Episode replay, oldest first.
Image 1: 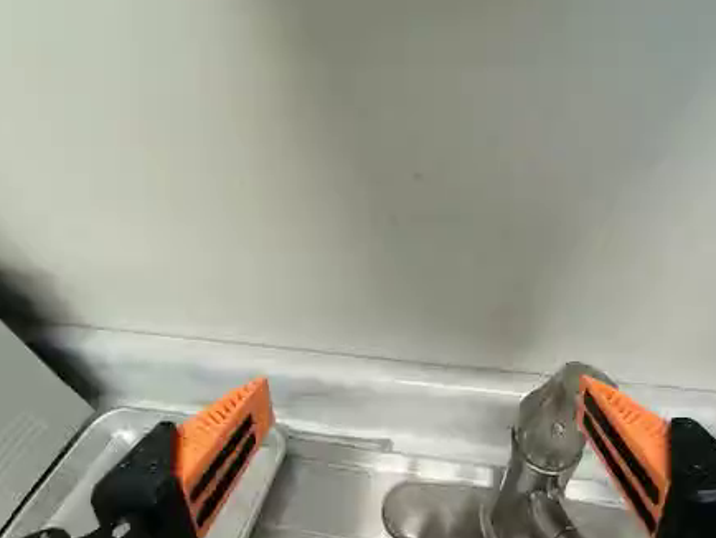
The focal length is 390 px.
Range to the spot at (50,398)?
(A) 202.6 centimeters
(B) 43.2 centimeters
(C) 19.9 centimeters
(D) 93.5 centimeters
(B) 43.2 centimeters
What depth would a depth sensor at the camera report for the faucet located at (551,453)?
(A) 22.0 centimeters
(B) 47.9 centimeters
(A) 22.0 centimeters
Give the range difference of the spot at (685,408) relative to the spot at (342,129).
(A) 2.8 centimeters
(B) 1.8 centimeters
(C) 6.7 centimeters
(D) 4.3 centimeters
(D) 4.3 centimeters
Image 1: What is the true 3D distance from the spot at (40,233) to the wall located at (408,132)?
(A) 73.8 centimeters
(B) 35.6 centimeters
(B) 35.6 centimeters
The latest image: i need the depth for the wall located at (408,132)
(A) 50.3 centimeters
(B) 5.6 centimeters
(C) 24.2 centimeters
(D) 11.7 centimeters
(C) 24.2 centimeters
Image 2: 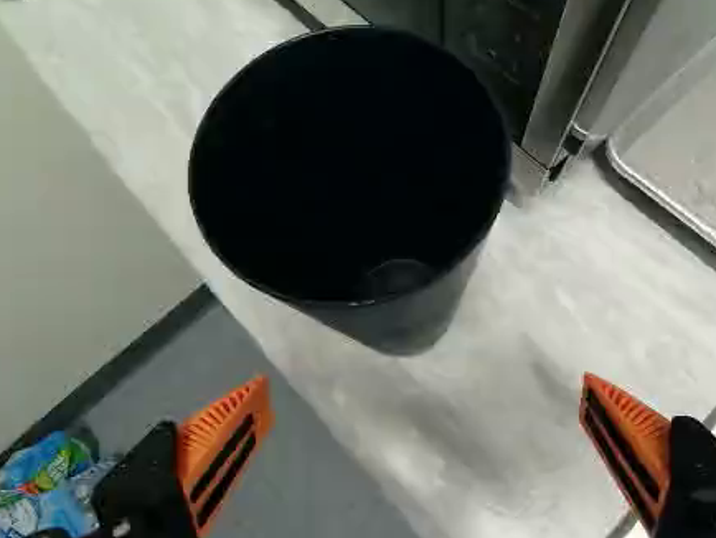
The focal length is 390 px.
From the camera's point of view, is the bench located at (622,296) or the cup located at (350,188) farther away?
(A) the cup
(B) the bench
(B) the bench
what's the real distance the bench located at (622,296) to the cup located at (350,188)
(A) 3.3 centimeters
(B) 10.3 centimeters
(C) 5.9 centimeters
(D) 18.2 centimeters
(D) 18.2 centimeters
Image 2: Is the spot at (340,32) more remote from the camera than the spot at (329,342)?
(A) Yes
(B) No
(B) No
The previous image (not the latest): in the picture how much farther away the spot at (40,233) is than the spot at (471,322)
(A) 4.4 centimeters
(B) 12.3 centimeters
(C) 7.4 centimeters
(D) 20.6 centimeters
(C) 7.4 centimeters
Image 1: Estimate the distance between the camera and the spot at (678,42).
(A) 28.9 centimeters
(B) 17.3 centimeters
(B) 17.3 centimeters
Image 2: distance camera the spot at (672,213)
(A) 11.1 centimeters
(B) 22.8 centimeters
(B) 22.8 centimeters
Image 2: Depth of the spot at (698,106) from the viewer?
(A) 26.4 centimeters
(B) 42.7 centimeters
(A) 26.4 centimeters
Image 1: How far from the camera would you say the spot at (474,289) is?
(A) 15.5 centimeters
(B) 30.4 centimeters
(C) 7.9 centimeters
(B) 30.4 centimeters
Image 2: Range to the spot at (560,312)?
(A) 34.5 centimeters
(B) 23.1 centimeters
(B) 23.1 centimeters
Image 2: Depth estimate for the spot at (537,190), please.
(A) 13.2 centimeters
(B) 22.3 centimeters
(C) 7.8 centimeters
(B) 22.3 centimeters
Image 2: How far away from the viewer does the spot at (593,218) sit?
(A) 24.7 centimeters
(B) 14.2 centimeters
(A) 24.7 centimeters
